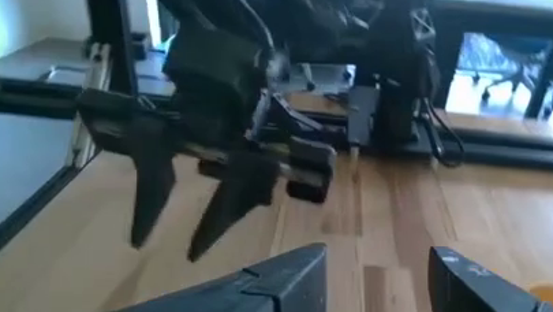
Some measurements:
The estimated depth of the point at (477, 151) from the camera is 58 cm.
distance from the point at (482, 158) to the point at (361, 34) is roughly 23 cm
Relative to the camera, the point at (407, 167) sits at a depth of 56 cm.
Seen from the camera, the point at (486, 26) lies further off than the point at (287, 99) by about 18 cm.
The range from the camera to the point at (361, 34) is 53 cm.
